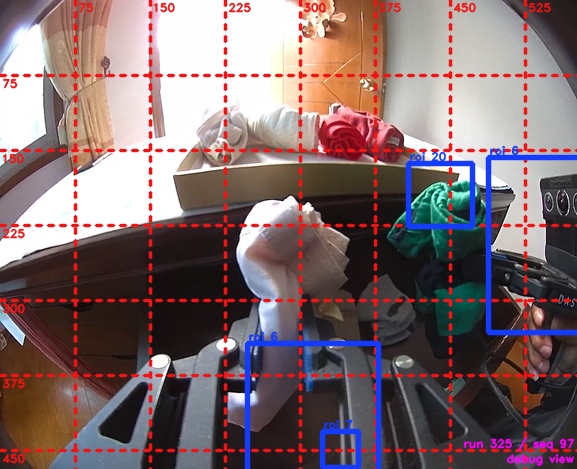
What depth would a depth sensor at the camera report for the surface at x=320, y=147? 13.7 inches
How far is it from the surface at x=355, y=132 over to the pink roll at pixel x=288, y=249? 10.9 inches
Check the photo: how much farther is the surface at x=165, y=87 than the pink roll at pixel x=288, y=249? 32.1 inches
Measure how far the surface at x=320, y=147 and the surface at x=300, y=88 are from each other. 43.2 inches
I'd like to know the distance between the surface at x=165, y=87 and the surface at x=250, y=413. 59.0 inches
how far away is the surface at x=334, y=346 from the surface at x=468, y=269 6.0 inches
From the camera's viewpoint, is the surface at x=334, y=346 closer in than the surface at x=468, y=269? yes
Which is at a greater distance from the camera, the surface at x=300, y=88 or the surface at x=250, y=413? the surface at x=300, y=88
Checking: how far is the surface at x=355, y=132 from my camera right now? 11.4 inches
